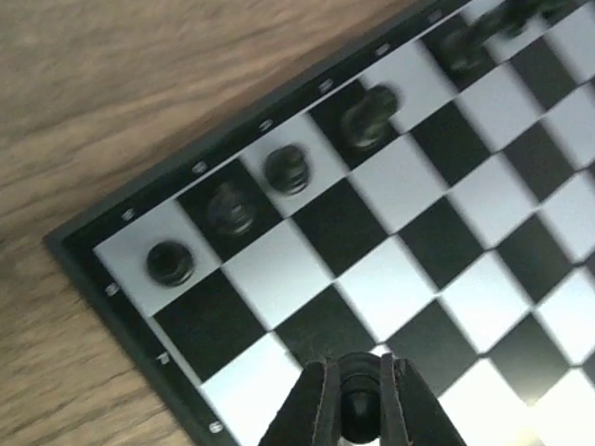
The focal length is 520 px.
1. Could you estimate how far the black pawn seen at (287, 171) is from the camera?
20 cm from the camera.
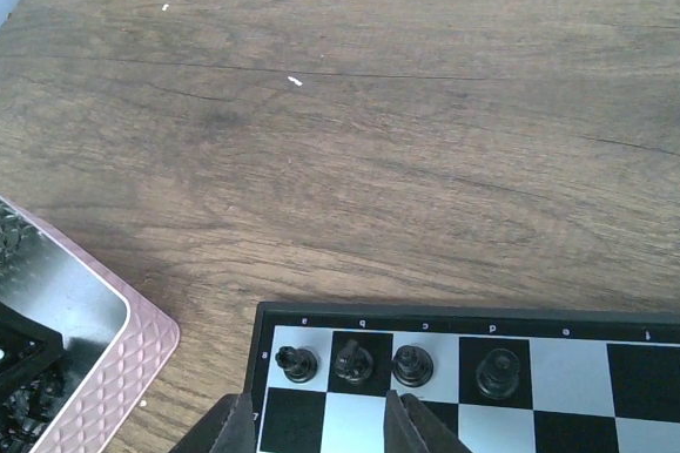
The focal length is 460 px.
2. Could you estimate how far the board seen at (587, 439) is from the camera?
19 cm from the camera.
